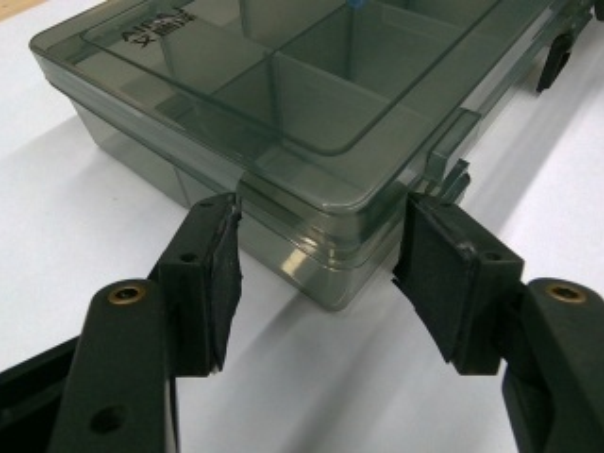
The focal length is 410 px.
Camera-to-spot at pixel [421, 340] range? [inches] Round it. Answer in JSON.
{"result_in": 5}
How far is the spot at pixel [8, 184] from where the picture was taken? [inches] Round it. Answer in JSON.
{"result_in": 6}
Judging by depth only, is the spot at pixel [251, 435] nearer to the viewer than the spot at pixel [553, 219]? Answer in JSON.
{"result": true}
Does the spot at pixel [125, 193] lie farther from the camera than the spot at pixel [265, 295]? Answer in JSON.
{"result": true}
